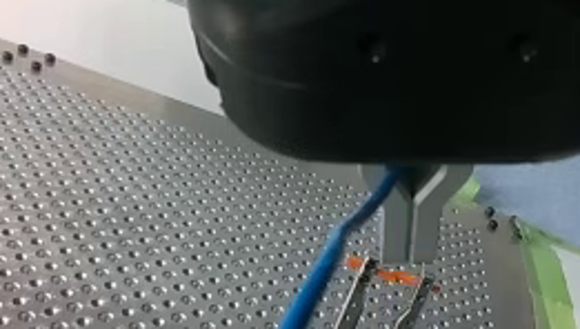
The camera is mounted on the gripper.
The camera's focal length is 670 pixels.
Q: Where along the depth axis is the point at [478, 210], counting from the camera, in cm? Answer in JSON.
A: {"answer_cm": 73.2}
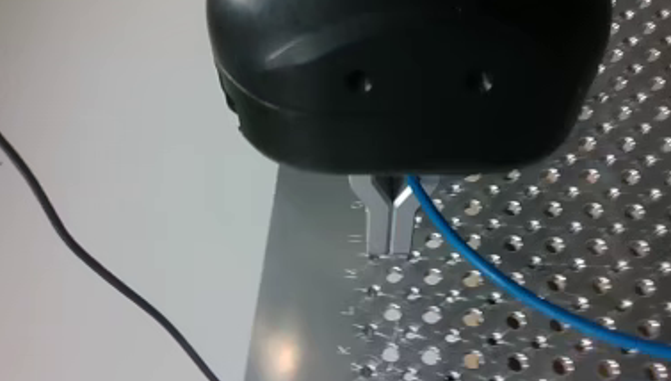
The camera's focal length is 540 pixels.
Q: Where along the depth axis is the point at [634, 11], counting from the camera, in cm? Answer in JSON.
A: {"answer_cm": 32.6}
